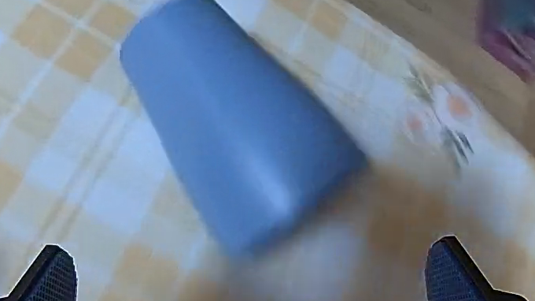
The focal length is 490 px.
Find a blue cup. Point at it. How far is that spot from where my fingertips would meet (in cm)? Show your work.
Where the fingertips would meet: pixel (249, 259), depth ~ 12.9 cm
Blue cup: pixel (239, 113), depth ~ 18.8 cm
Forward = object depth - fingertip depth = 18.8 - 12.9 = 5.9 cm
Right of the fingertips ~ -0.4 cm
Down from the fingertips ~ -4.1 cm
Total distance = sqrt(forward**2 + right**2 + down**2) = sqrt(5.9**2 + (-0.4)**2 + (-4.1)**2) = 7.2 cm
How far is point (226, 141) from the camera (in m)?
0.188
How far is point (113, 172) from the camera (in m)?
0.221
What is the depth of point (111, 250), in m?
0.207
